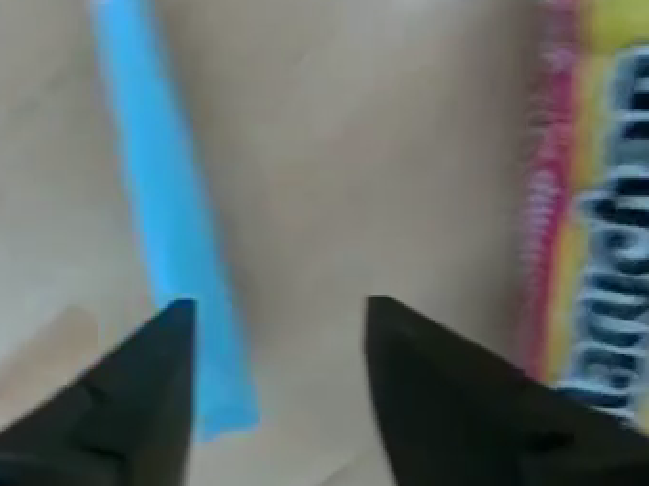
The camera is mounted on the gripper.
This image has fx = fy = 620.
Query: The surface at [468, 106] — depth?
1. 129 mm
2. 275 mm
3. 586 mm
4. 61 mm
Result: 1
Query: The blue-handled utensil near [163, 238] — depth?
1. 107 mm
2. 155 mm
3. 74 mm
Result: 1
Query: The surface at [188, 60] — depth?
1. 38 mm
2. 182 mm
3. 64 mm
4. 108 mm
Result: 4
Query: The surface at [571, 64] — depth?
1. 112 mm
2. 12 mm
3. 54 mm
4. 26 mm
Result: 1
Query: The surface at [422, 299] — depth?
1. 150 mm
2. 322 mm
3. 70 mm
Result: 1
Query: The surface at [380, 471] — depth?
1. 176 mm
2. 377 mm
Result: 1
